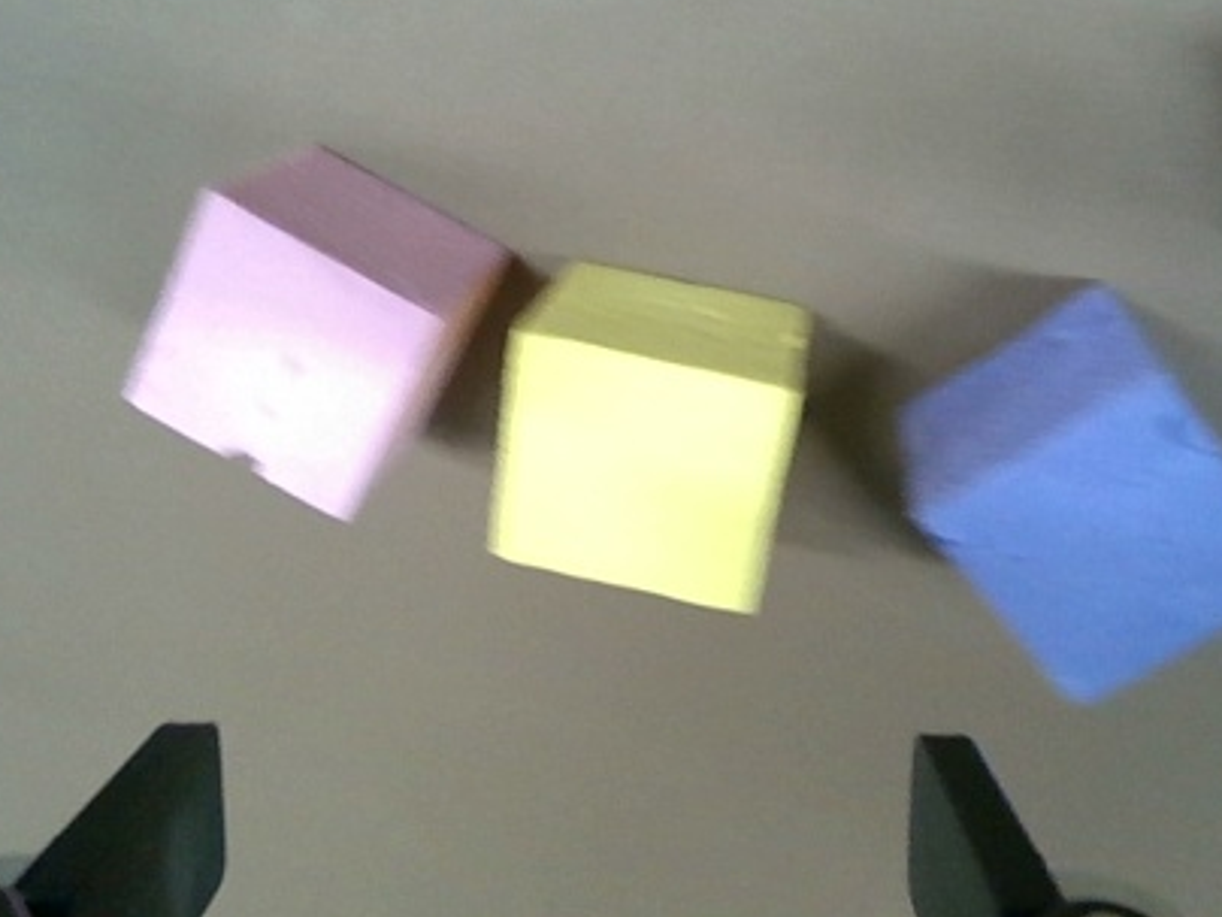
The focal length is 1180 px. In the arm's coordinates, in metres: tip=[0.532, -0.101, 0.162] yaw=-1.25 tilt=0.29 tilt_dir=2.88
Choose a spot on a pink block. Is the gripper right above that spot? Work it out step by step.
Pink block: pixel (319, 307)
Where the gripper would land: (672, 470)
Error right in the picture ≈ -0.081 m
Error up in the picture ≈ 0.035 m
Picture right, in the arm's axes = (cos(yaw), sin(yaw)) = (cos(-1.25), sin(-1.25)) = (0.315, -0.949)
Picture up, in the arm's axes = (-sin(yaw), cos(yaw)) = (0.949, 0.315)
Move = error right · picture right + error up · picture up = -0.081 · (0.315, -0.949) + 0.035 · (0.949, 0.315) = (0.008, 0.088) m
Goal = tip + move = (0.532, -0.101) + (0.008, 0.088) = (0.540, -0.013) m
Distance to move = √(0.008² + 0.088²) = 0.088 m
Lined up (within 0.02 m)? 0.088 ≥ 0.02, so no
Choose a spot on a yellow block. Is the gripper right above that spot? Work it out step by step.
Yellow block: pixel (648, 428)
Where the gripper would land: (672, 470)
Error right in the picture ≈ -0.005 m
Error up in the picture ≈ 0.010 m
Picture right, in the arm's axes = (cos(yaw), sin(yaw)) = (cos(-1.25), sin(-1.25)) = (0.315, -0.949)
Picture up, in the arm's axes = (-sin(yaw), cos(yaw)) = (0.949, 0.315)
Move = error right · picture right + error up · picture up = -0.005 · (0.315, -0.949) + 0.010 · (0.949, 0.315) = (0.008, 0.008) m
Goal = tip + move = (0.532, -0.101) + (0.008, 0.008) = (0.540, -0.093) m
Distance to move = √(0.008² + 0.008²) = 0.011 m
Lined up (within 0.02 m)? 0.011 < 0.02, so yes
